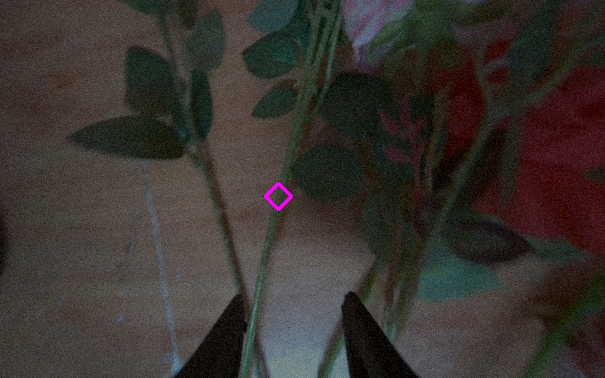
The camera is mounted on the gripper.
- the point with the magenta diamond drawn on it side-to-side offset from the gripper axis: left by 0.4 inches
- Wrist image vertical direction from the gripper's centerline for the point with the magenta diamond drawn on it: up
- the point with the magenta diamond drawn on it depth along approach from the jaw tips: 2.5 inches
